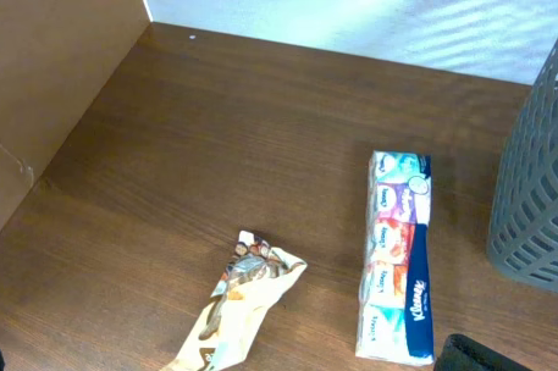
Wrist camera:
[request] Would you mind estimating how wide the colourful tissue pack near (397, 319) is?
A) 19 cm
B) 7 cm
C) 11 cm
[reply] B) 7 cm
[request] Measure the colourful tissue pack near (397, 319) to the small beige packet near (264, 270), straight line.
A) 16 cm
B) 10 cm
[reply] A) 16 cm
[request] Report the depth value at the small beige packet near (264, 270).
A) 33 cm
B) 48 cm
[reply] B) 48 cm
